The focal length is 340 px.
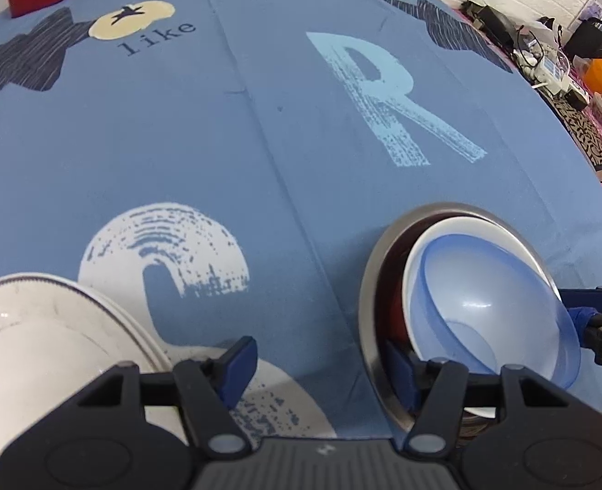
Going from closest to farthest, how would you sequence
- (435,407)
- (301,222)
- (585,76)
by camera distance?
(435,407) < (301,222) < (585,76)

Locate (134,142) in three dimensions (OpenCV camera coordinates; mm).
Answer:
(-122, -75, 220)

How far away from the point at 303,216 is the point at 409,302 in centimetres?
10.1

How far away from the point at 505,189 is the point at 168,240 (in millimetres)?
284

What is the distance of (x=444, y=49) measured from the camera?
0.385m

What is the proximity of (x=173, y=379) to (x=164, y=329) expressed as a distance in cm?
9.0

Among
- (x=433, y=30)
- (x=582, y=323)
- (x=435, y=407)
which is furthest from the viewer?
(x=433, y=30)

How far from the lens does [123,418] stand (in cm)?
6.1

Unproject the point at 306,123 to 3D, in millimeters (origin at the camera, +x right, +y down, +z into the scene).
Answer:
(4, -95, 256)

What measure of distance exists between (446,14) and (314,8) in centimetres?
28.5

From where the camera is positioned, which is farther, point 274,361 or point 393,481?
point 274,361

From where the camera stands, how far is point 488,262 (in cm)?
17.0

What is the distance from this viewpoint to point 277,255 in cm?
20.2

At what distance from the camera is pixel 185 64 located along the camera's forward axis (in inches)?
10.55

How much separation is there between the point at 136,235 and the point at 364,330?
142mm

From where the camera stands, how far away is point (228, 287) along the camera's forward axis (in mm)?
188

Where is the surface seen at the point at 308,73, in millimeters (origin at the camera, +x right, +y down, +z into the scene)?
(5, -158, 288)

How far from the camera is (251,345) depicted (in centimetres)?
13.0

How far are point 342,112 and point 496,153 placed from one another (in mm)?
164

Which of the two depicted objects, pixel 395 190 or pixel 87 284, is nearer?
pixel 87 284

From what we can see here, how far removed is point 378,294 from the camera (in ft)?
0.479

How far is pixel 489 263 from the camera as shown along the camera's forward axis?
6.71 inches

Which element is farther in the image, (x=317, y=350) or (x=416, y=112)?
(x=416, y=112)
